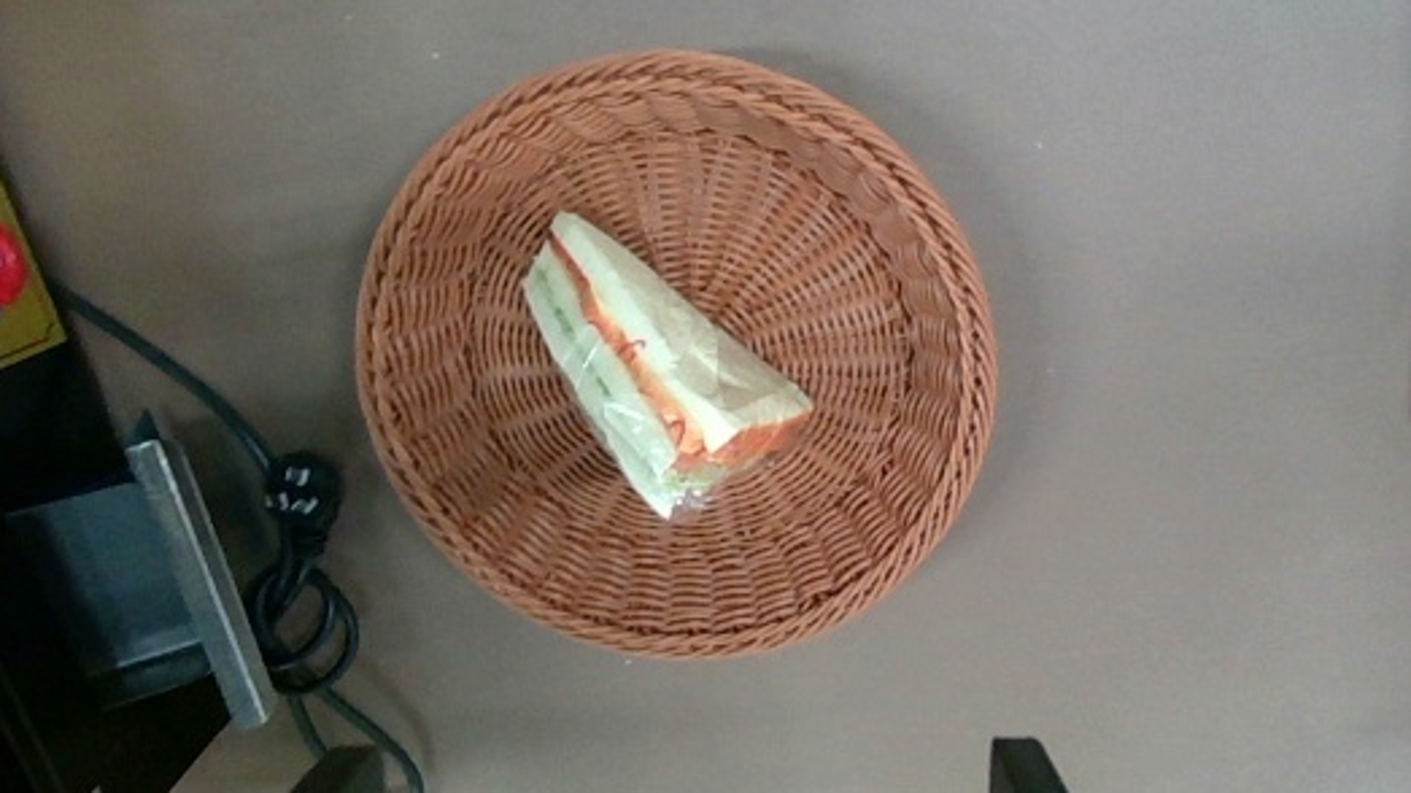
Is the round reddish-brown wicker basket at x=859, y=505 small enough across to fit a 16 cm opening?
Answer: No.
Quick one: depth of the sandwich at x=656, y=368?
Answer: 46.0 cm.
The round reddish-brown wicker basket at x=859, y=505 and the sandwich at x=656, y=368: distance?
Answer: 13.6 cm.
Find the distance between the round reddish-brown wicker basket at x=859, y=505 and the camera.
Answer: 53.3 cm.
